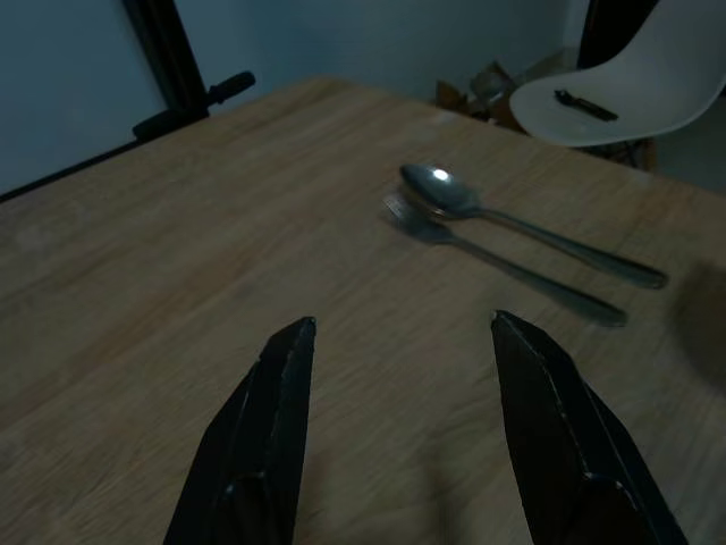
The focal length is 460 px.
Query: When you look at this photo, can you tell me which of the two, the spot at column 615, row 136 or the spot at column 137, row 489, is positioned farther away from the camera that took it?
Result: the spot at column 615, row 136
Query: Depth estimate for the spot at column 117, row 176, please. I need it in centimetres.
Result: roughly 42.4 cm
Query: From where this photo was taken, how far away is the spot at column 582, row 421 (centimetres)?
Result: roughly 7.1 cm
